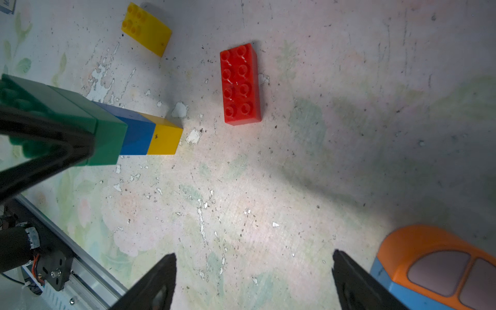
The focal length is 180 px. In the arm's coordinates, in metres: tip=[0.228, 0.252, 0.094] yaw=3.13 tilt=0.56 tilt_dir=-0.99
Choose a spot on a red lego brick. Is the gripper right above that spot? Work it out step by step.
Red lego brick: at (238, 58)
Going straight down, the gripper lands at: (278, 215)
Offset right in the image ≈ -0.034 m
Offset up in the image ≈ 0.138 m
Image right, in the arm's axes = (cos(yaw), sin(yaw)) = (cos(3.13), sin(3.13)) = (-1.000, 0.012)
Image up, in the arm's axes = (-sin(yaw), cos(yaw)) = (-0.012, -1.000)
Move = offset right * image right + offset up * image up = -0.034 * (-1.000, 0.012) + 0.138 * (-0.012, -1.000) = (0.032, -0.138) m
Goal = tip + move = (0.228, 0.252) + (0.032, -0.138) = (0.260, 0.114) m
Distance to move = sqrt(0.032^2 + (-0.138)^2) = 0.142 m
Lined up (within 0.02 m)? 0.142 >= 0.02, so no
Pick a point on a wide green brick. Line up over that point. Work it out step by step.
Wide green brick: at (111, 130)
Going straight down, the gripper lands at: (278, 215)
Offset right in the image ≈ -0.099 m
Offset up in the image ≈ 0.069 m
Image right, in the arm's axes = (cos(yaw), sin(yaw)) = (cos(3.13), sin(3.13)) = (-1.000, 0.012)
Image up, in the arm's axes = (-sin(yaw), cos(yaw)) = (-0.012, -1.000)
Move = offset right * image right + offset up * image up = -0.099 * (-1.000, 0.012) + 0.069 * (-0.012, -1.000) = (0.098, -0.070) m
Goal = tip + move = (0.228, 0.252) + (0.098, -0.070) = (0.326, 0.182) m
Distance to move = sqrt(0.098^2 + (-0.070)^2) = 0.120 m
Lined up to begin with (within 0.02 m)? 0.120 >= 0.02, so no
